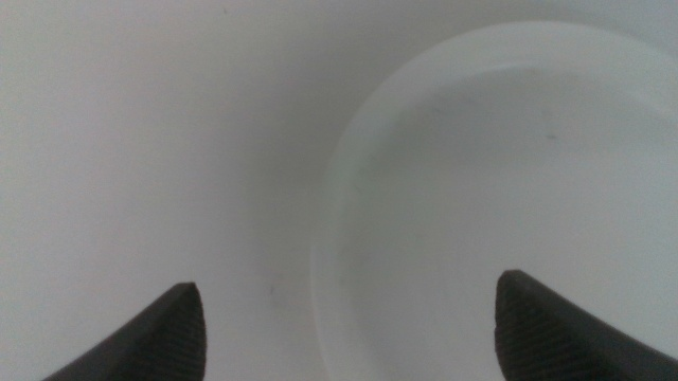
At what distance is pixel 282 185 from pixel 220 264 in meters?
0.039

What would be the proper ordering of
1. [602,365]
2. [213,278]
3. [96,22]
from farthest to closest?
[96,22]
[213,278]
[602,365]

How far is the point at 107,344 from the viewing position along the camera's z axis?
8.8cm

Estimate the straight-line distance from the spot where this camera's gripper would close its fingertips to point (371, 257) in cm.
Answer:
7.2

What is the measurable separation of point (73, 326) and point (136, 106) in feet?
0.290

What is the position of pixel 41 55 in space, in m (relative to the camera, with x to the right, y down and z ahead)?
(-0.123, -0.056, 0.199)

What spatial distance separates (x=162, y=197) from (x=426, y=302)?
4.39 inches

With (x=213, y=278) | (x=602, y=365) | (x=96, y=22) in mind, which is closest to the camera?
(x=602, y=365)

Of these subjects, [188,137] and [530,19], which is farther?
[530,19]

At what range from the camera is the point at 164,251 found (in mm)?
185

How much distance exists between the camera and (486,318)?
0.187m

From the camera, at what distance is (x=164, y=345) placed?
0.095 metres

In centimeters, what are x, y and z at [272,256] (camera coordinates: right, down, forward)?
(-2.6, 2.6, 18.8)

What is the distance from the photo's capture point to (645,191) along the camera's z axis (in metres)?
0.206

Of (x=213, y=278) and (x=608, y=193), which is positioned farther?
(x=608, y=193)

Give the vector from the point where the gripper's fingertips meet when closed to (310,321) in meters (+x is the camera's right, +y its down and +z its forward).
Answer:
(-0.015, 0.019, 0.063)

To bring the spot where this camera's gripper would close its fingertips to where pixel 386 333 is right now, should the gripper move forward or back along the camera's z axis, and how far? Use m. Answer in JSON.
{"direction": "forward", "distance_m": 0.063}

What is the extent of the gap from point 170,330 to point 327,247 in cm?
9.8

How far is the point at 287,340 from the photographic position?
0.590 ft

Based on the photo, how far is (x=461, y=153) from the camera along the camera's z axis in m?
0.203

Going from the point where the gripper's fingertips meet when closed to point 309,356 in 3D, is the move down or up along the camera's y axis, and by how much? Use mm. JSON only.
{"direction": "down", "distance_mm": 30}

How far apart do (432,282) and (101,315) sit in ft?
0.410

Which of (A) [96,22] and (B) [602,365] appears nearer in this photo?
(B) [602,365]

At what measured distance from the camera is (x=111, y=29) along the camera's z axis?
20.4cm

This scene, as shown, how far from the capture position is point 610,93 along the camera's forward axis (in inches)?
8.40

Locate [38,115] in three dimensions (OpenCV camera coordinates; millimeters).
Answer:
(-120, -30, 192)

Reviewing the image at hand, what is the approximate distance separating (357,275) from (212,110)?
91 millimetres
